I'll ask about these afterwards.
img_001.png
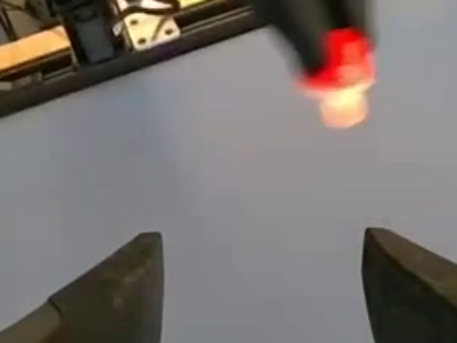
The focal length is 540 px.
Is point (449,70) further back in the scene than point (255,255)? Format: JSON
{"result": true}
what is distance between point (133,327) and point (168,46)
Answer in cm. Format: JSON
{"result_cm": 50.6}
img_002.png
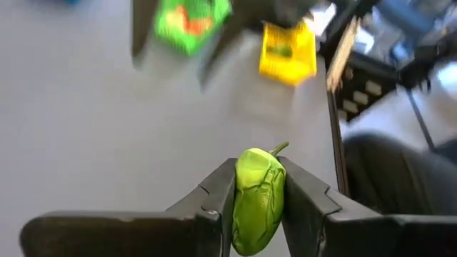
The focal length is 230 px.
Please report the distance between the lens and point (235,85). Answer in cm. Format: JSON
{"result_cm": 43.9}
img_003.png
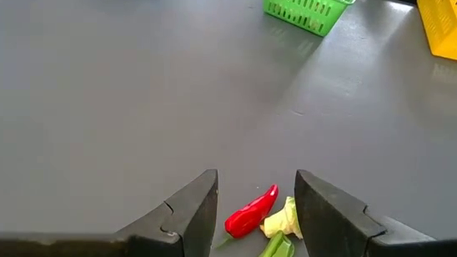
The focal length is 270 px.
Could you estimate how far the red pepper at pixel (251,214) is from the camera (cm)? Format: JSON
{"result_cm": 18.3}
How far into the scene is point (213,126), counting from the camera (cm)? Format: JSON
{"result_cm": 24.0}
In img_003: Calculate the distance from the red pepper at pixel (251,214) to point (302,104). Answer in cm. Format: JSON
{"result_cm": 13.2}
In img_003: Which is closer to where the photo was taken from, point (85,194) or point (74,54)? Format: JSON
{"result": "point (85,194)"}
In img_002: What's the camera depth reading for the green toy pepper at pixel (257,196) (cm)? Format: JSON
{"result_cm": 8.2}
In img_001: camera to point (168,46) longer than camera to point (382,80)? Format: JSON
{"result": true}
